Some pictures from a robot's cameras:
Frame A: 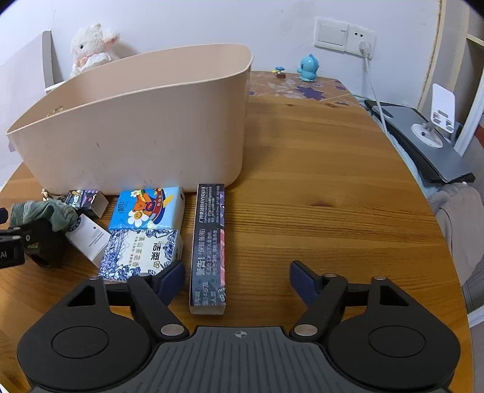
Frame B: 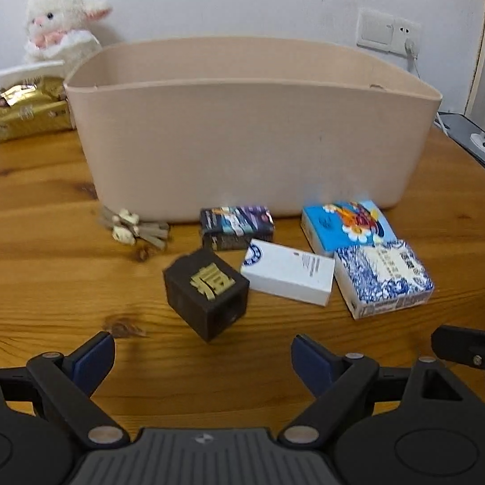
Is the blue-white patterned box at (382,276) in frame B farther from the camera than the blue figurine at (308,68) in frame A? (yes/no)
no
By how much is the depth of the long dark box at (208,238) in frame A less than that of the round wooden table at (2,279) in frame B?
6cm
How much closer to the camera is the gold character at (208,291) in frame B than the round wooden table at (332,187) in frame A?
5cm
